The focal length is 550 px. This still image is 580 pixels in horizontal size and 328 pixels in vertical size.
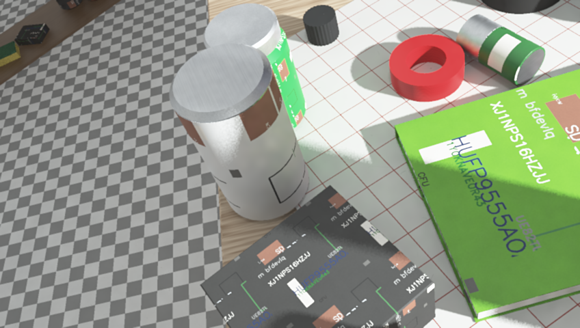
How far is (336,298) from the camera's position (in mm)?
306

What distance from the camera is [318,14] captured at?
0.502 metres

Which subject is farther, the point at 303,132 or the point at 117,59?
the point at 117,59

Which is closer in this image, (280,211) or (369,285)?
(369,285)

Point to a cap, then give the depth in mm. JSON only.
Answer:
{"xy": [321, 25], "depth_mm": 492}

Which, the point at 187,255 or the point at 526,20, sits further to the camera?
the point at 187,255

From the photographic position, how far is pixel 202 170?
4.304 feet

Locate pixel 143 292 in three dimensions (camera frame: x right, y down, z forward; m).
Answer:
(-0.308, 0.270, 1.148)

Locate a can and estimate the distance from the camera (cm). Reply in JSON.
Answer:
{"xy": [241, 129], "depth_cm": 32.5}

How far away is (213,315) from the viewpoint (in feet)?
3.548

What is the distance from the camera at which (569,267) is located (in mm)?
323

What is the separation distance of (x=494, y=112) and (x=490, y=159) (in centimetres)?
4.3

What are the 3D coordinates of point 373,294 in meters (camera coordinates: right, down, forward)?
(0.046, 0.072, 0.302)

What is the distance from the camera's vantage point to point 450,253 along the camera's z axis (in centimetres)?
34.6

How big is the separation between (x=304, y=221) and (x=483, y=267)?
11.3cm

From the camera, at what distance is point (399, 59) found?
45.1 centimetres

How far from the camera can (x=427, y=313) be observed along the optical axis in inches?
12.75

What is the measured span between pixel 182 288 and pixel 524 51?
89.4cm

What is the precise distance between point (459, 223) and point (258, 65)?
0.539 ft

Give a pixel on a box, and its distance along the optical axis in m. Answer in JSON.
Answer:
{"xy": [323, 275], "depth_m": 0.316}
